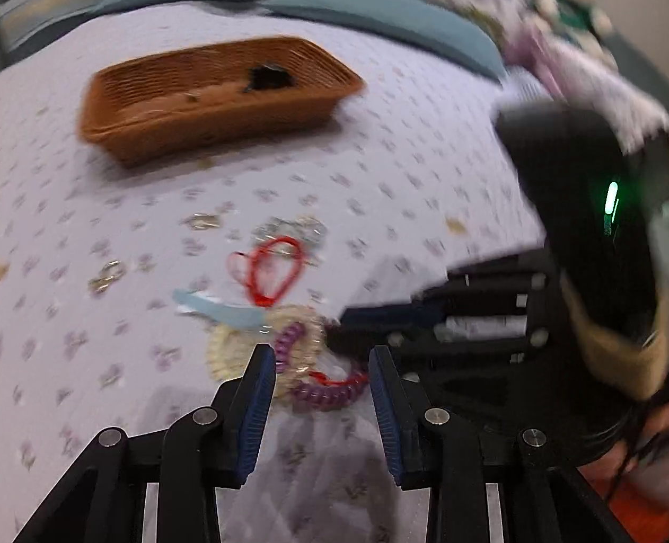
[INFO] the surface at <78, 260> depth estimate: 7.3 inches
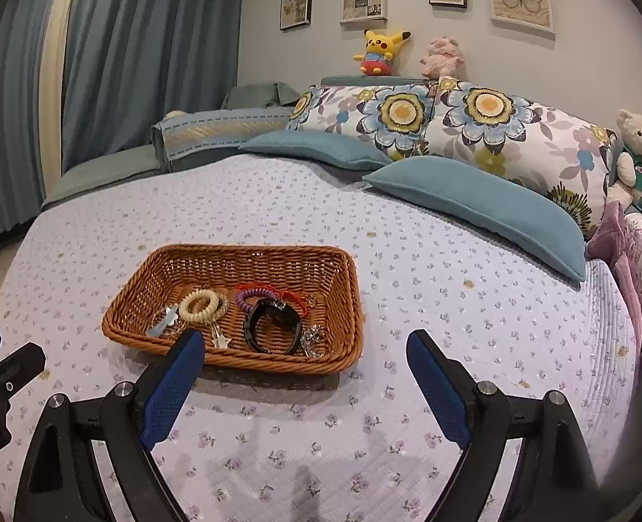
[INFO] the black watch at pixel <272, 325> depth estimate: 12.4 inches
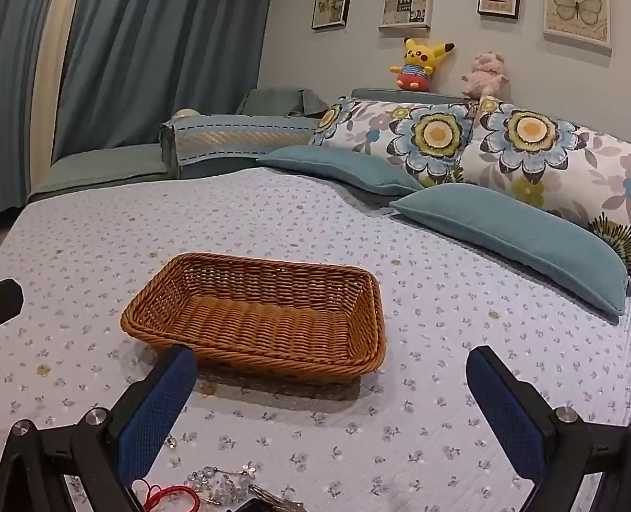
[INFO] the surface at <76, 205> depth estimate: 29.5 inches
